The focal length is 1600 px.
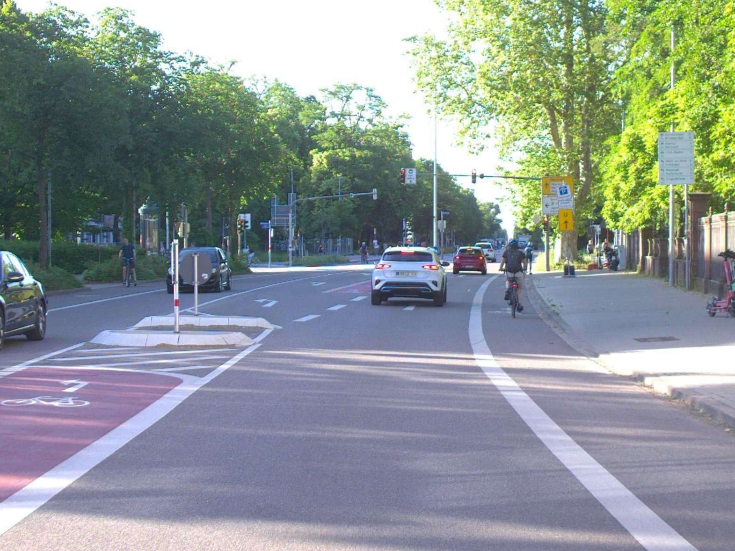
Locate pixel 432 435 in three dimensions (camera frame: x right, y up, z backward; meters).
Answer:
(0.51, -1.25, -12.59)

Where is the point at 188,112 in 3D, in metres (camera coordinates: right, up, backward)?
(-7.50, 6.80, -67.05)

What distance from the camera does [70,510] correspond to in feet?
29.2

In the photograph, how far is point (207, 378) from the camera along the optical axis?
1749 cm

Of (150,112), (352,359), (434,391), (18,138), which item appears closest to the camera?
(434,391)

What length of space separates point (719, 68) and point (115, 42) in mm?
30216

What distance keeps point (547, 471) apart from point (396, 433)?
2.28 meters

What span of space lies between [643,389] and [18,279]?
406 inches

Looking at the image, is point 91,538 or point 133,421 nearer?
point 91,538

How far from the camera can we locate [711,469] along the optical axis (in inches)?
426

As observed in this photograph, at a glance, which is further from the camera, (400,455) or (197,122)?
(197,122)

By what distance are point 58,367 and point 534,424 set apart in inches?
285

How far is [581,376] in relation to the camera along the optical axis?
18351mm

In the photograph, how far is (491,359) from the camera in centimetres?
2073

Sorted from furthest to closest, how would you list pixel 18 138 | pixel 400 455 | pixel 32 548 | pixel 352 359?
1. pixel 18 138
2. pixel 352 359
3. pixel 400 455
4. pixel 32 548

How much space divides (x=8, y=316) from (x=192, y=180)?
4913 cm

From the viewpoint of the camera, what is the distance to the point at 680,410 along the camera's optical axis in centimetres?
1480

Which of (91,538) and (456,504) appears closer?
(91,538)

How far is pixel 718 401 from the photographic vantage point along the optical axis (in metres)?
15.0

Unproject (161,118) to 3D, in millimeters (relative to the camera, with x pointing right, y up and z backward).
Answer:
(-8560, 6490, -66467)

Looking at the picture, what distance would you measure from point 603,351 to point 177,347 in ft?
20.1

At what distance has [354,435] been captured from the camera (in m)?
12.5

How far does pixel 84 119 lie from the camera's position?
175ft
